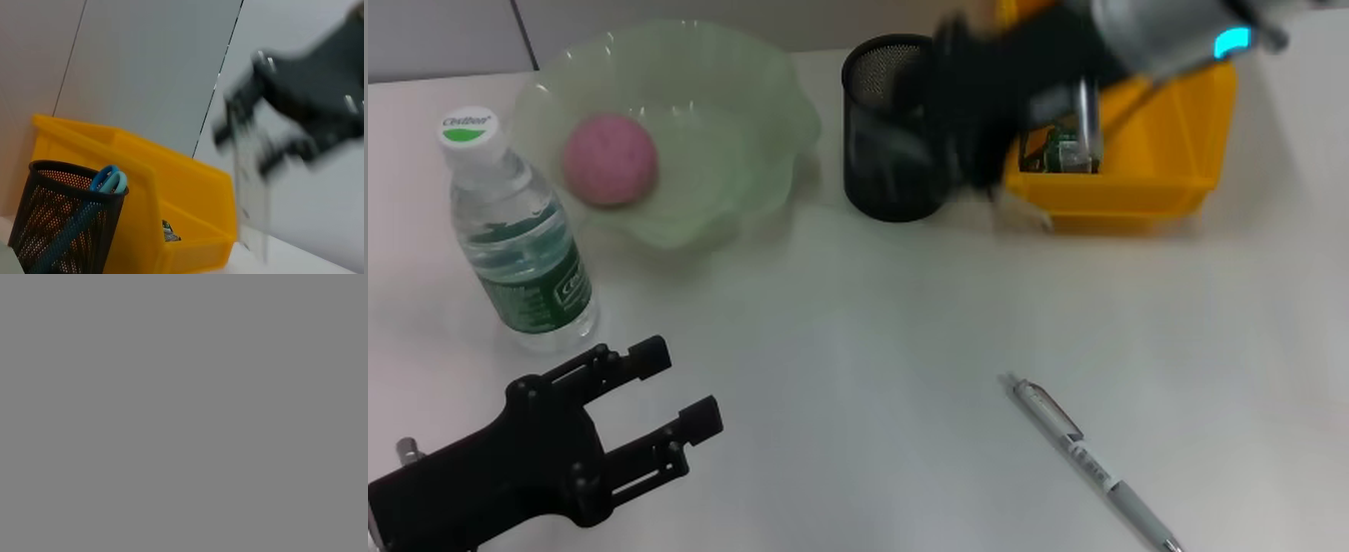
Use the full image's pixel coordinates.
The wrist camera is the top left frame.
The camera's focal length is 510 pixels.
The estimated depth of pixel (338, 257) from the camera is 33.1 inches.
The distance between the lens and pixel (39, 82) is 21.8 inches.
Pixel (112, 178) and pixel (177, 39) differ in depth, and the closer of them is pixel (112, 178).
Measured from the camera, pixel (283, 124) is 34.7 inches away.
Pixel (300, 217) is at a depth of 34.2 inches.
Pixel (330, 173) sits 33.5 inches from the camera.
